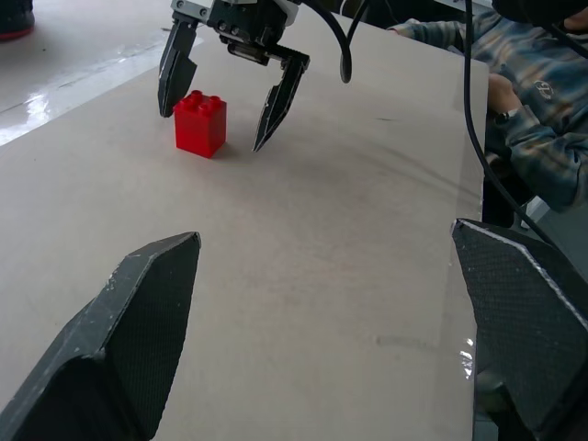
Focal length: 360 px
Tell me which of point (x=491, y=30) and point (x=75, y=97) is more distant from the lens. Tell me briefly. Point (x=491, y=30) is farther.
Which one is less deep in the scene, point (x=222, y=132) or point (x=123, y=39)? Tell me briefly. point (x=222, y=132)
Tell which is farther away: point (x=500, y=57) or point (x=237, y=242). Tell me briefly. Point (x=500, y=57) is further.
